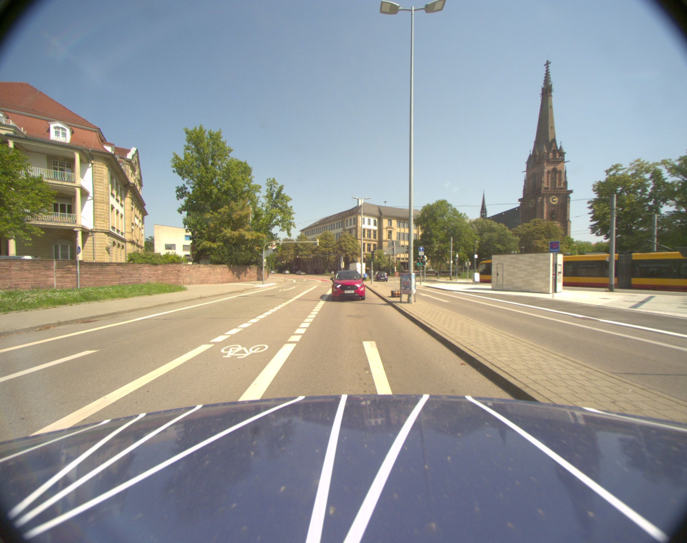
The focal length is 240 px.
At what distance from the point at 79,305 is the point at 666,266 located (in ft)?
127

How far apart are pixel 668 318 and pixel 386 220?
7330cm

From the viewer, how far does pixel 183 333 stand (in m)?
6.86

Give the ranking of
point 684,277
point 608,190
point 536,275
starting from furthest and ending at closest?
point 608,190 > point 684,277 > point 536,275

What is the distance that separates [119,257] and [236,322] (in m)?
39.6

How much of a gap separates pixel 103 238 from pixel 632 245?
77.6 metres

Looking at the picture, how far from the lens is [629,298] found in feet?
47.3

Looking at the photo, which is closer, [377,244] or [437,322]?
[437,322]

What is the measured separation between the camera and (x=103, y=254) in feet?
94.9

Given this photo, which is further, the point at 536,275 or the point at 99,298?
the point at 536,275

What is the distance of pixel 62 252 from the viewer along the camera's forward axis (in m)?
27.4

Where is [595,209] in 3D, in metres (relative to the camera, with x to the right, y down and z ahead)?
(42.79, -10.97, 41.14)

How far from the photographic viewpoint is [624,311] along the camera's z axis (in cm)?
970

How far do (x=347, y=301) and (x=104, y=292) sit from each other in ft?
49.0

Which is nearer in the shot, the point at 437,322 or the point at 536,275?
the point at 437,322

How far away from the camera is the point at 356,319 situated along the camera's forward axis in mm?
8126

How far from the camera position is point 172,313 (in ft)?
33.9

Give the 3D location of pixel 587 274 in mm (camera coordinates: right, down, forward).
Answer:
(23171, 68, 23069)

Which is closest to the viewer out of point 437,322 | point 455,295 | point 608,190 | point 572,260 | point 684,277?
point 437,322

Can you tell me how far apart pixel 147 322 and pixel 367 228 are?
7193cm

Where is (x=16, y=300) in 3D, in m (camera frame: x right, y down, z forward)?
(-15.10, 1.18, 11.09)

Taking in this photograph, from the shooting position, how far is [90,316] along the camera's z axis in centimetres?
915

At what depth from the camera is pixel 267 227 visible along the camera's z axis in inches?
1455
